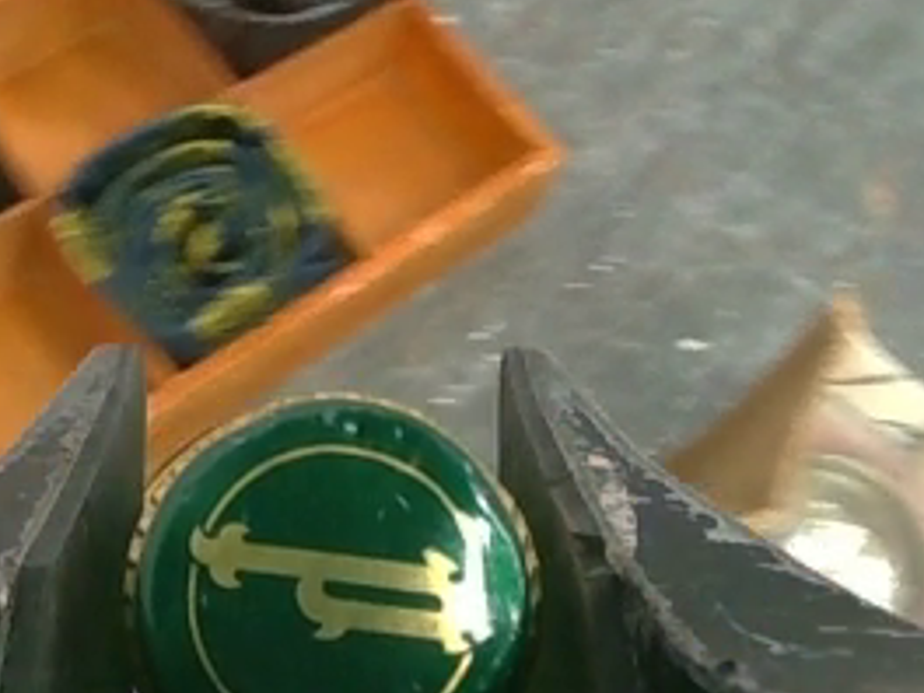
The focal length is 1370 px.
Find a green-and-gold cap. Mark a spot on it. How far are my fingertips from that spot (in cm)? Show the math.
Where the fingertips would meet: at (328, 378), depth ≈ 14.9 cm
Green-and-gold cap: at (334, 568), depth ≈ 10.0 cm
Ahead = object depth - fingertip depth = 10.0 - 14.9 = -4.9 cm
Right of the fingertips ≈ 0.1 cm
Down from the fingertips ≈ 0.8 cm
Distance = sqrt(ahead^2 + right^2 + down^2) = sqrt((-4.9)^2 + 0.1^2 + 0.8^2) = 5.0 cm
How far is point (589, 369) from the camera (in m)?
0.524
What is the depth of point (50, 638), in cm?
7.7
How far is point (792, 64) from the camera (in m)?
0.618
